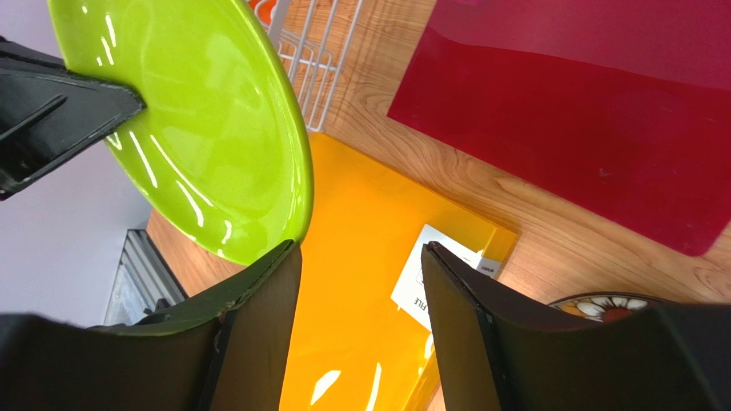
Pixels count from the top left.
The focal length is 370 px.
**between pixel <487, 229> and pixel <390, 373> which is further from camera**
pixel <390, 373>

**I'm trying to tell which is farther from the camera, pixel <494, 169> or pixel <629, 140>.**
pixel <494, 169>

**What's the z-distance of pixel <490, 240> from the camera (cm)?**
25.7 cm

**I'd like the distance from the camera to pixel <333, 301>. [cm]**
35.6 cm

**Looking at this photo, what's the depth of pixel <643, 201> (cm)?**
21.8 cm

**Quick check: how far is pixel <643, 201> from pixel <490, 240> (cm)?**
9.1 cm

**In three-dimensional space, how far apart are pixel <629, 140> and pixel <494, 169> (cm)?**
8.5 cm

